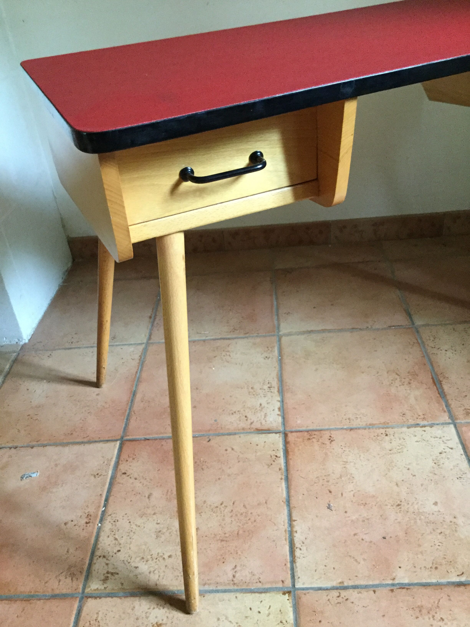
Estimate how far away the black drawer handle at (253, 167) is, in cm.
64.1
